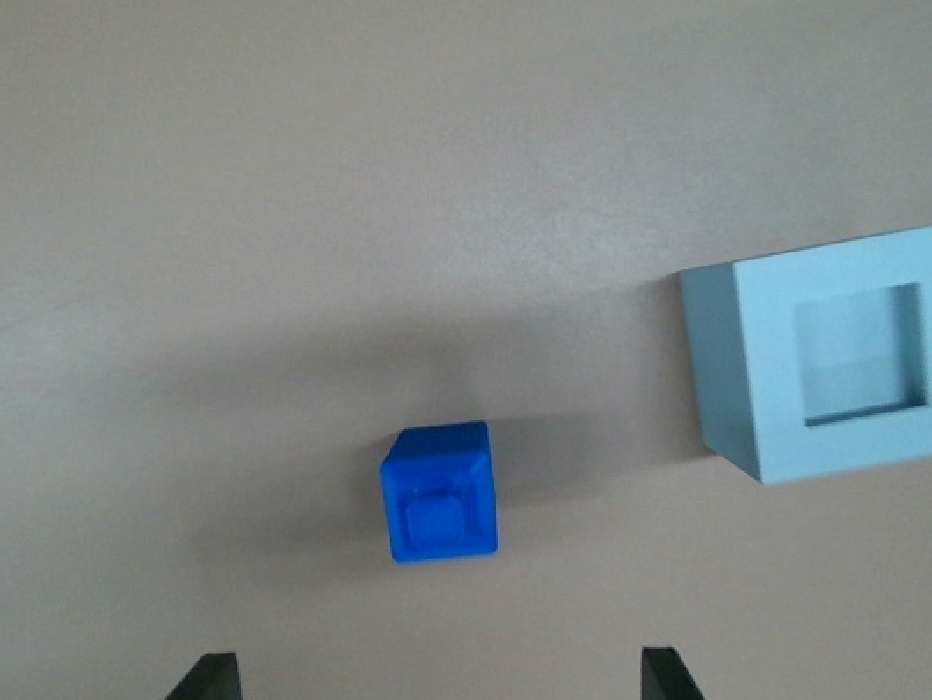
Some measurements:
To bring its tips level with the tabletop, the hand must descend 20 centimetres.
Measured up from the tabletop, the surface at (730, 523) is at 0 centimetres.
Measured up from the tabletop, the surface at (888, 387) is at 7 centimetres.
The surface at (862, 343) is 7 centimetres above the tabletop.
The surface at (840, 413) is 7 centimetres above the tabletop.
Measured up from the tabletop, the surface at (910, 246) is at 8 centimetres.
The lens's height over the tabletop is 34 centimetres.
